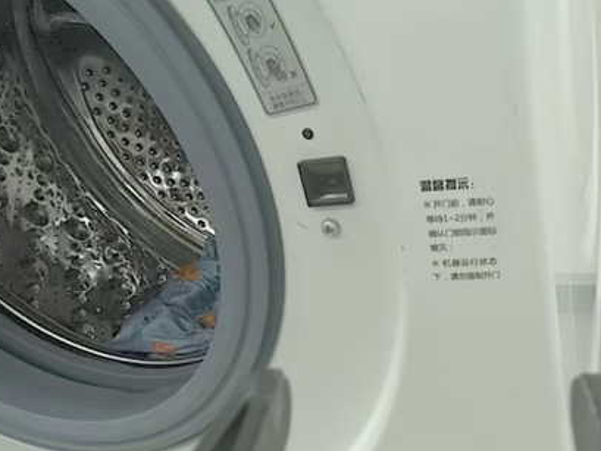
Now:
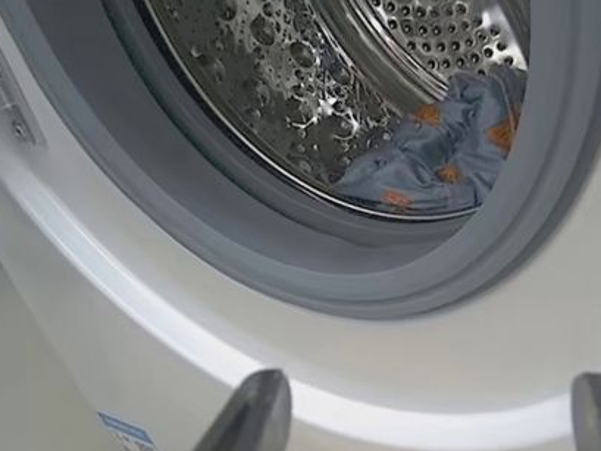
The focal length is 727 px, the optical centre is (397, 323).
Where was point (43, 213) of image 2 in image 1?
out of view
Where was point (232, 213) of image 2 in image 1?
[12, 381]
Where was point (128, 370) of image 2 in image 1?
out of view
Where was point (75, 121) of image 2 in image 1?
out of view
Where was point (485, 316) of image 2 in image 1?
hidden
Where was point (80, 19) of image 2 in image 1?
out of view
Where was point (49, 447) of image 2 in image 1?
out of view
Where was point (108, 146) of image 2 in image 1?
out of view
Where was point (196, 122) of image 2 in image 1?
out of view
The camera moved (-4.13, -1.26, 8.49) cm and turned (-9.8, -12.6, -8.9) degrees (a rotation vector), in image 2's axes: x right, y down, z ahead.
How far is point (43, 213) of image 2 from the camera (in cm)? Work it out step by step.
Same point in image 1: out of view, so can't triangulate
Depth ≈ 42.7 cm
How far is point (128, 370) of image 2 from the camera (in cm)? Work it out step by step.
Same point in image 1: out of view, so can't triangulate
Depth ≈ 49.0 cm
